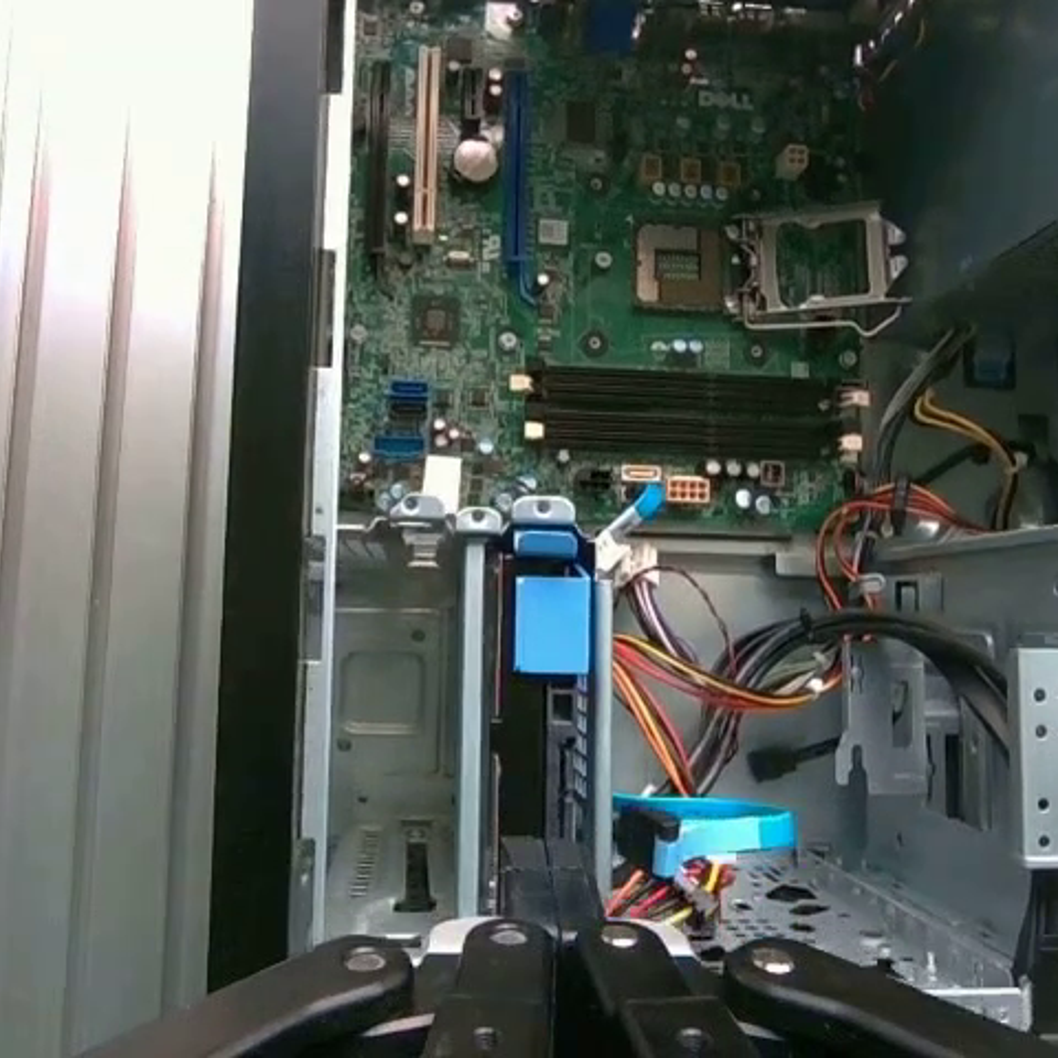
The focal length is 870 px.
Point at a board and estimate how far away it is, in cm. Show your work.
Location: (666, 221)
Edges: (594, 523), (613, 56)
Size in the image = √((613 − 594)² + (523 − 56)²) = 467 px
Physical size ≈ 21.9 cm
Depth = focal length × physical size ÷ size in the image = 870 × 21.9 ÷ 467 = 40.8 cm
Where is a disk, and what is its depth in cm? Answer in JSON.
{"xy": [545, 761], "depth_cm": 23.8}
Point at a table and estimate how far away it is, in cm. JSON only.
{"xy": [51, 664], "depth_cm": 37.9}
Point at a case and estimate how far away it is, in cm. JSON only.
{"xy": [384, 761], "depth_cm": 38.1}
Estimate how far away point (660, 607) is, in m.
0.391
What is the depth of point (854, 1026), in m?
0.097
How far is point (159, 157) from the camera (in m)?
0.403
